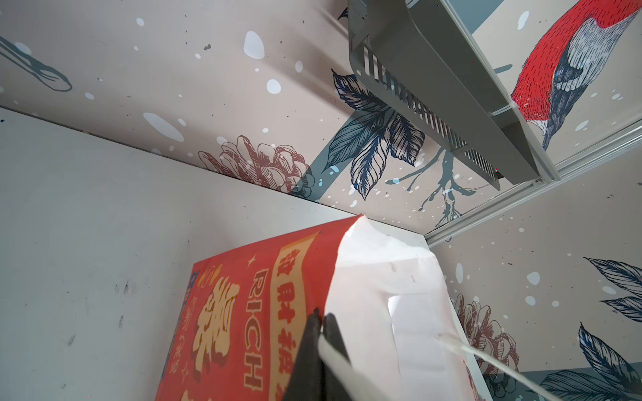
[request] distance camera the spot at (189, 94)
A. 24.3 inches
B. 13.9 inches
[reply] B
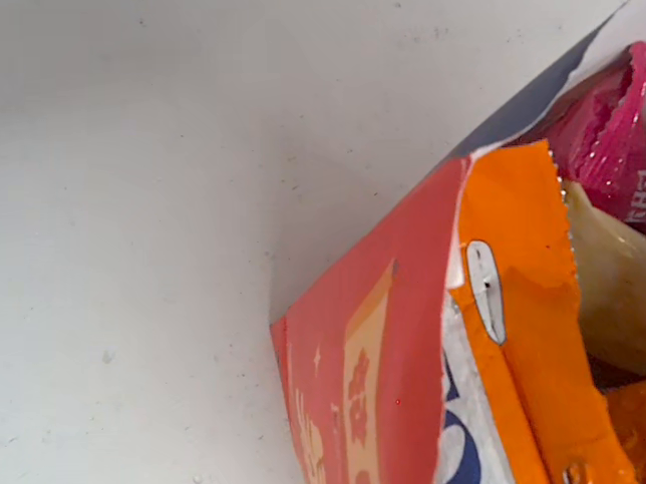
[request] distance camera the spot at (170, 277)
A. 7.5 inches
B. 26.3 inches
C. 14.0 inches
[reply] C
